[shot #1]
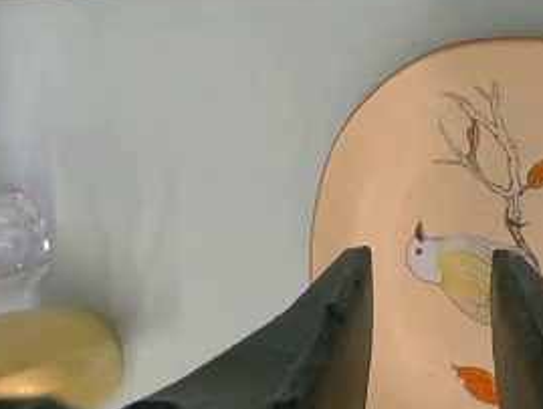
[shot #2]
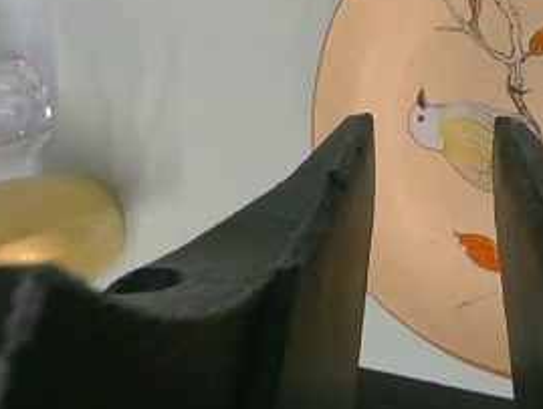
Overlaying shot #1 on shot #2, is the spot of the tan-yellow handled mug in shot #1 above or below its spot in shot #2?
below
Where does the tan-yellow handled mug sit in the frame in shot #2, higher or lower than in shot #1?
higher
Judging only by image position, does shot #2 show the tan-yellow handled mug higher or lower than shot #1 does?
higher
